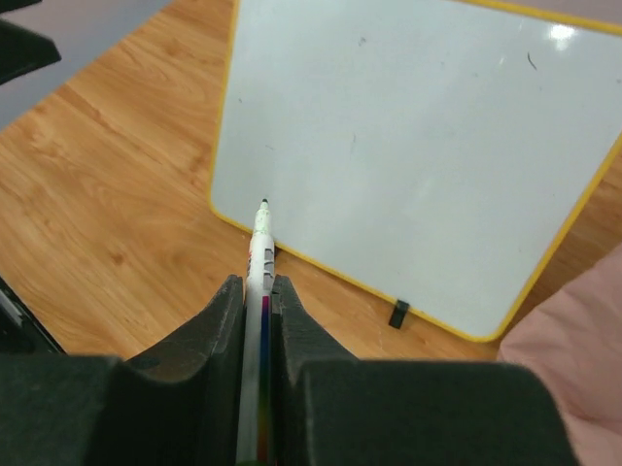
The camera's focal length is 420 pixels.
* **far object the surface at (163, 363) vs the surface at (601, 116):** surface at (601, 116)
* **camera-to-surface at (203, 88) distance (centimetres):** 64.2
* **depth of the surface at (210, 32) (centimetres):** 70.8
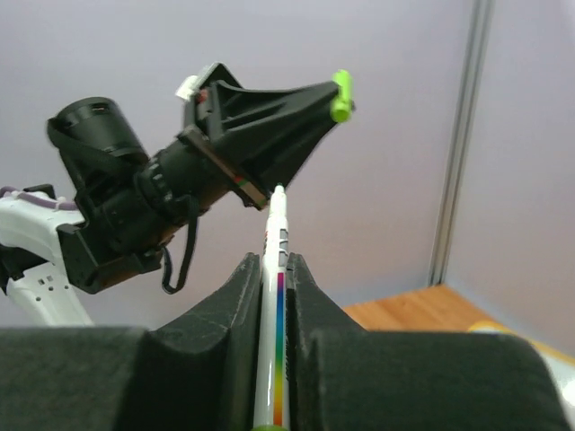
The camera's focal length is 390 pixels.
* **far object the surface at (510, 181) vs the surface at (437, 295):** surface at (437, 295)
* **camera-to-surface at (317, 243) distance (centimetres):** 86.6
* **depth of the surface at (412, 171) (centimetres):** 89.2
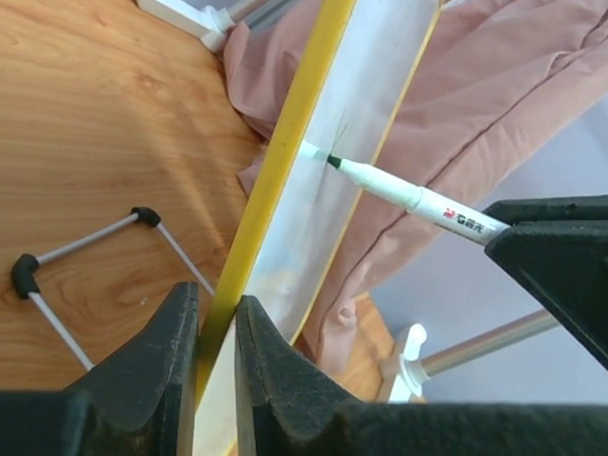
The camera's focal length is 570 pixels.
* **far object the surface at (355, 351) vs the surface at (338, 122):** surface at (355, 351)
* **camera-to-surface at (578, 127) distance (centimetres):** 82.3
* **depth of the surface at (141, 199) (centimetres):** 41.9
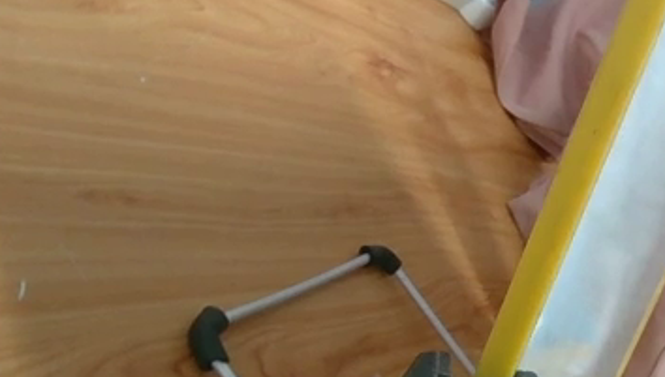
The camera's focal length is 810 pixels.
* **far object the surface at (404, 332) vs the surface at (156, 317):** surface at (404, 332)
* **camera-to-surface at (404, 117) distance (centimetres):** 54.6
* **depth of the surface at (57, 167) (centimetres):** 29.9
